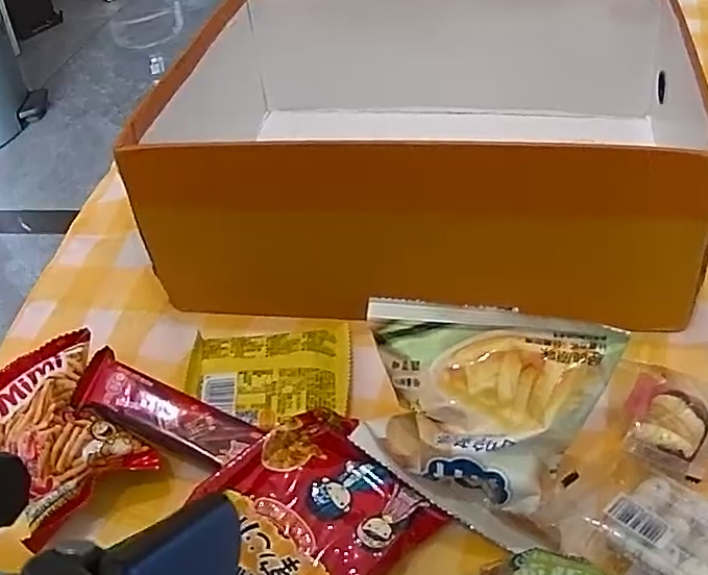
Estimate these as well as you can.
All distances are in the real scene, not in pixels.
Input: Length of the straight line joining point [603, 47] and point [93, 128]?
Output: About 1.191 meters.
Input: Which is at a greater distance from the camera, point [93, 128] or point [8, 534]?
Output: I think point [93, 128].
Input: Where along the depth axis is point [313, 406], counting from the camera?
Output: Its depth is about 0.377 meters.
